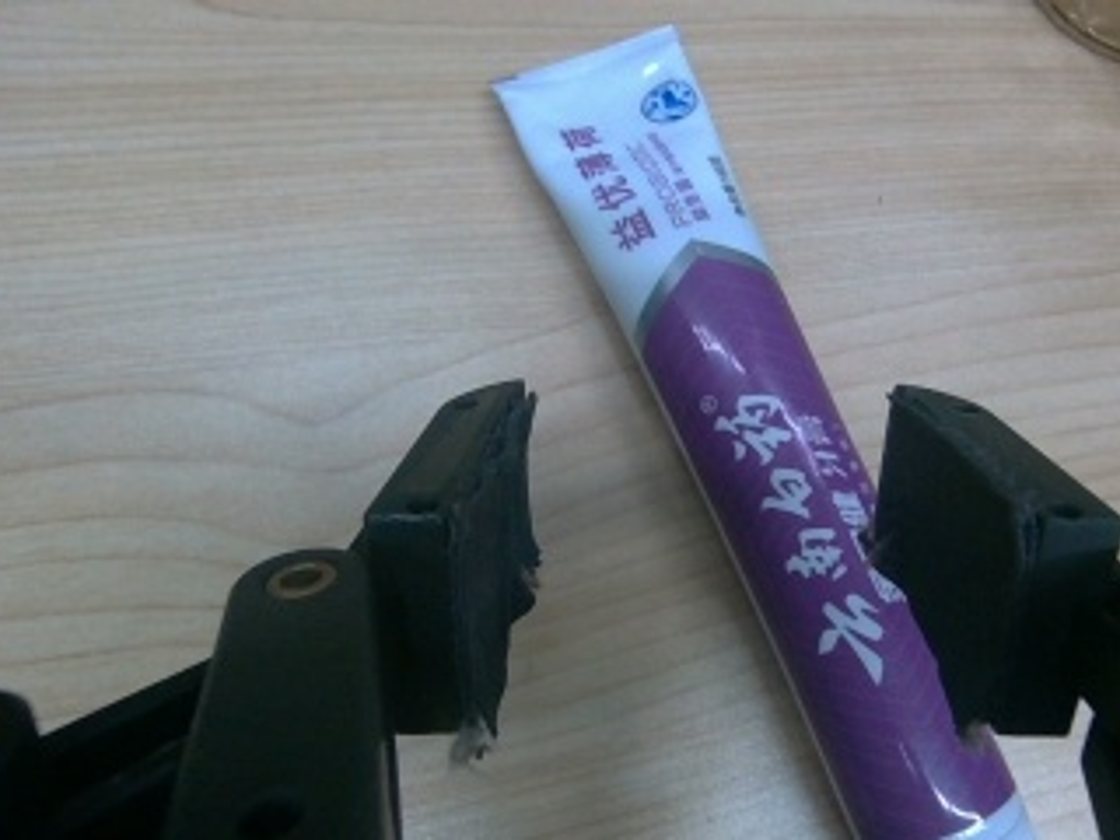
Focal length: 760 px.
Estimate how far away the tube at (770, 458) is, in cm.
14.3
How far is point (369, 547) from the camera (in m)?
0.073
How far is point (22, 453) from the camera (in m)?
0.150
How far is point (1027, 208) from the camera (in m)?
0.191
